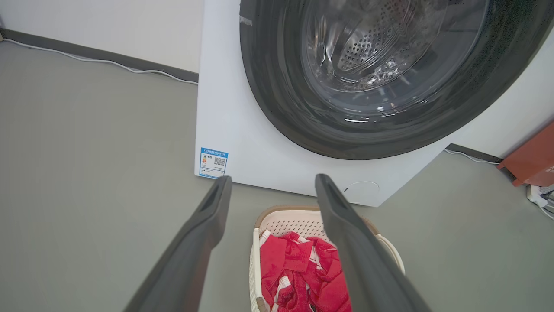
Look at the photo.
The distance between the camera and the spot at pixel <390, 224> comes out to 28.1 in.
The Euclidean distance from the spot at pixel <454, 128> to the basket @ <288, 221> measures 16.1 in.
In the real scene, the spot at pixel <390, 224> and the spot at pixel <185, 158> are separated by 27.3 in, point to point.
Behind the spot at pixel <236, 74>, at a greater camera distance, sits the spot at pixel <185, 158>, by 9.2 in.
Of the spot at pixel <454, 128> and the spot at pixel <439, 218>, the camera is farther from the spot at pixel <439, 218>.
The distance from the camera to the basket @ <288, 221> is 19.1 in.
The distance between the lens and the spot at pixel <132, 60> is 31.5 in.
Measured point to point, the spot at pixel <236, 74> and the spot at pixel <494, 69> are 17.7 in apart.
